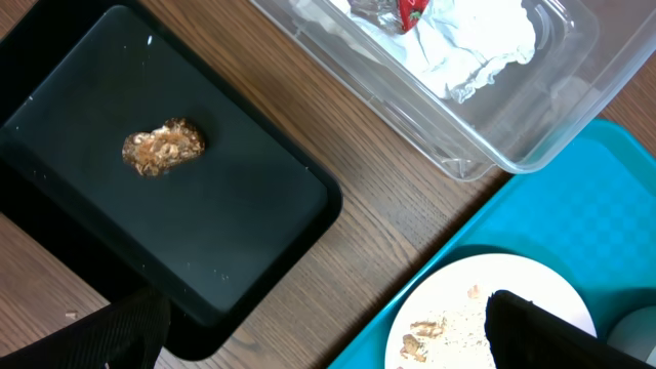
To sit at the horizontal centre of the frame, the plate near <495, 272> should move left.
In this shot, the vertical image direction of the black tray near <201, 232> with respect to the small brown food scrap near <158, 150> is down.
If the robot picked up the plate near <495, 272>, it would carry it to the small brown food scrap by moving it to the left in the frame.
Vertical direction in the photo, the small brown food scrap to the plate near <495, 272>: down.
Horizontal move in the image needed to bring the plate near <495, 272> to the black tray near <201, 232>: left.
